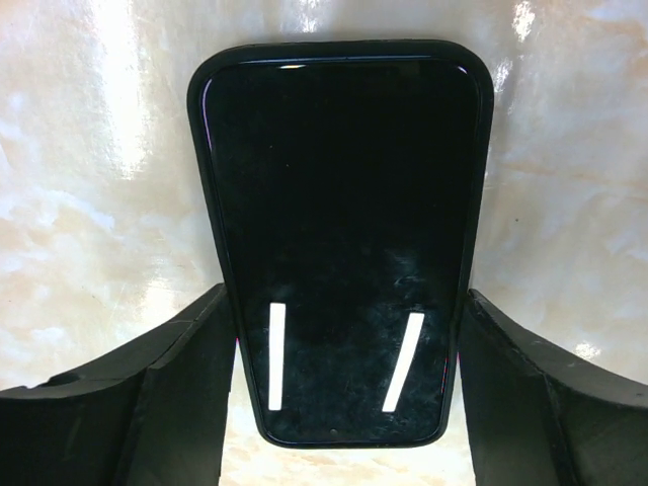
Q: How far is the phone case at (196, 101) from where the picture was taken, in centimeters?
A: About 11.1 centimeters.
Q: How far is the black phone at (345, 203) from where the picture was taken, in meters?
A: Its depth is about 0.121 meters.
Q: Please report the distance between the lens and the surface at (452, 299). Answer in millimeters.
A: Maybe 136 millimeters.
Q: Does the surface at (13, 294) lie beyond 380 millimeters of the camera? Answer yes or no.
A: no
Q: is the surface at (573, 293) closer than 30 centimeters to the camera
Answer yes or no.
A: yes
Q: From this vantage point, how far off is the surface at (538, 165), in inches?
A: 4.8 inches from the camera.
